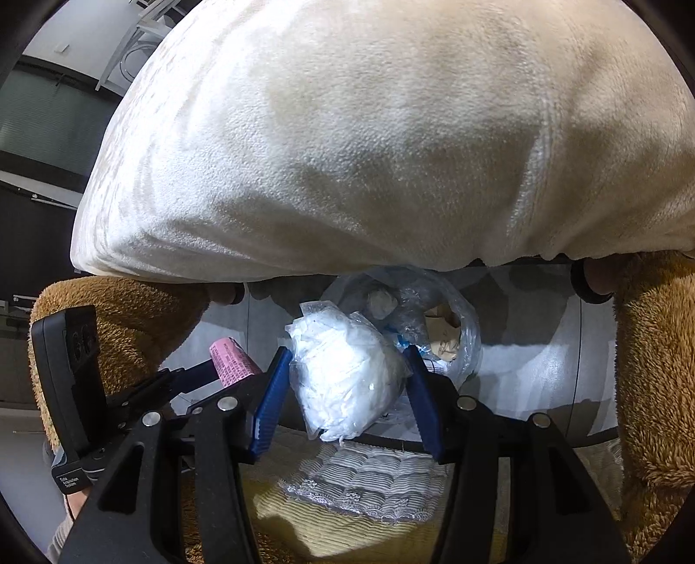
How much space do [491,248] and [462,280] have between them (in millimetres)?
350

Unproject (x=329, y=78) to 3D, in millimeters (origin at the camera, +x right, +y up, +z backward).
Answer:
(-4, 62, -61)

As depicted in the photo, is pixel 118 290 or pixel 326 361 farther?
pixel 118 290

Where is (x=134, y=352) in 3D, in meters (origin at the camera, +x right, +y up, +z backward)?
(-0.238, -0.074, -0.227)

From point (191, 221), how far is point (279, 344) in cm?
55.4

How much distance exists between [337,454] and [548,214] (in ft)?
1.372

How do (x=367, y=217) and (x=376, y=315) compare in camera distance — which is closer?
(x=367, y=217)

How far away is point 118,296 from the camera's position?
245mm

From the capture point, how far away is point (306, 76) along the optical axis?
0.207ft

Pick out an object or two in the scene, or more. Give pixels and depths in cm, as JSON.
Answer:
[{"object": "carton", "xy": [443, 338], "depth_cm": 42.3}]

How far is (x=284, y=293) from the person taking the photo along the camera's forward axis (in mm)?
642

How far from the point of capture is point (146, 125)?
0.461 ft

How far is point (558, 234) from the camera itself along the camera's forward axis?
0.319ft

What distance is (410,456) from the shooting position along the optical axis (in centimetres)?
35.1

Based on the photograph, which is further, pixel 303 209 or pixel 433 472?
pixel 433 472

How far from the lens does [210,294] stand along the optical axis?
20.86 inches

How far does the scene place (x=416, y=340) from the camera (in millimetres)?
467

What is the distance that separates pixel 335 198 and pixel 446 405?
0.272ft
